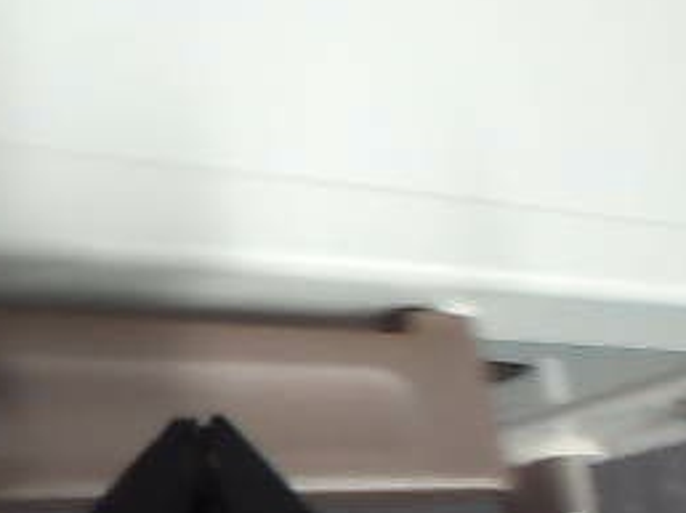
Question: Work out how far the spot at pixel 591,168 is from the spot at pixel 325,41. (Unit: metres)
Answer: 0.050

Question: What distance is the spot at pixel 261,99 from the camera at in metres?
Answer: 0.170

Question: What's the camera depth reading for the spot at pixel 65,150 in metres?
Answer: 0.149

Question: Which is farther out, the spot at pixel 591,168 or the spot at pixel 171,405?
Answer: spot at pixel 591,168

